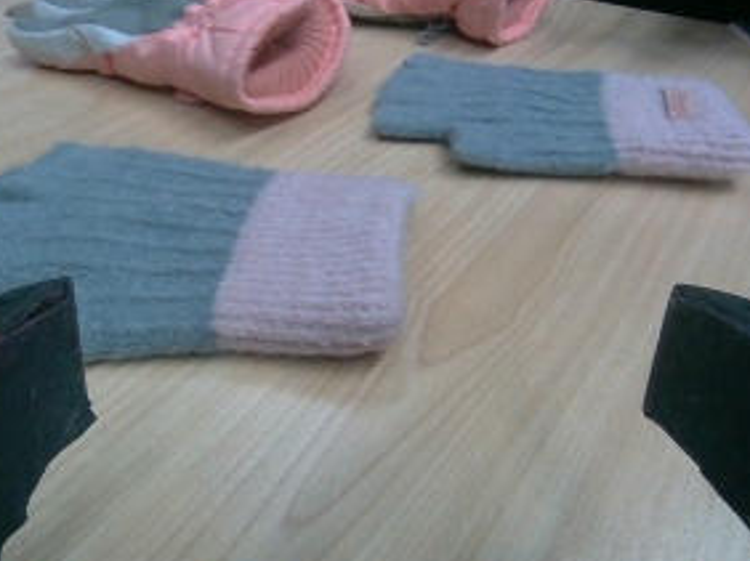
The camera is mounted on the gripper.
Input: Find the depth of the knit glove seen at (x=222, y=256). Use a full sentence.
Output: The range from the camera to the knit glove seen at (x=222, y=256) is 18.3 centimeters.
Input: How wide is the pink fabric seen at (x=309, y=291) where the fingers would close on it? Use a full sentence.
Output: The pink fabric seen at (x=309, y=291) has a width of 5.4 centimeters.
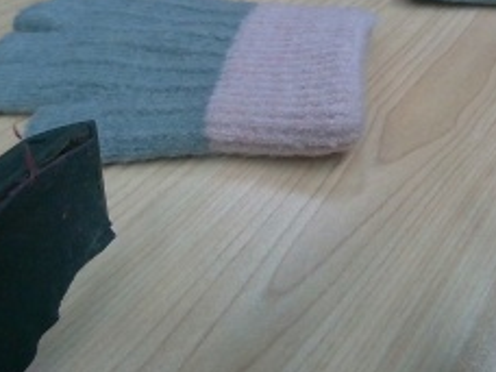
Input: Find the depth of the knit glove seen at (x=203, y=75). Use a full sentence.
Output: The range from the camera to the knit glove seen at (x=203, y=75) is 17.9 centimeters.
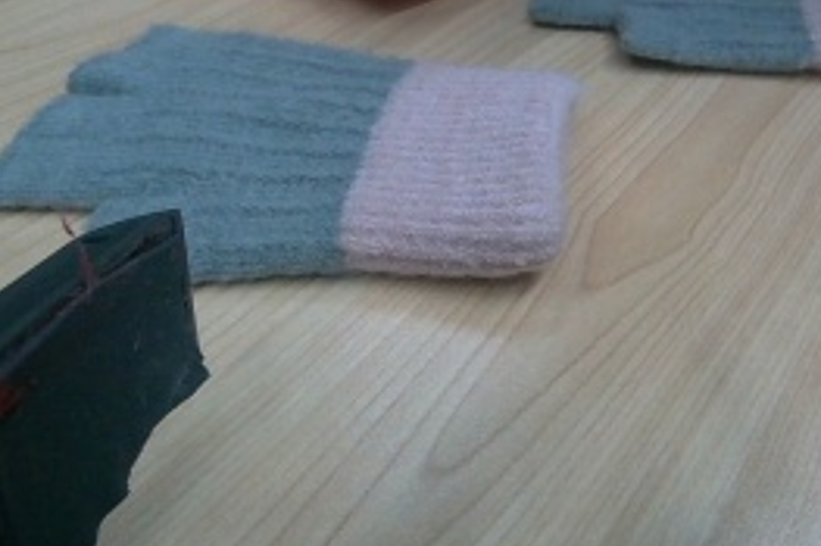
Input: Find the depth of the pink fabric seen at (x=454, y=198). Use a full sentence.
Output: The range from the camera to the pink fabric seen at (x=454, y=198) is 16.5 centimeters.
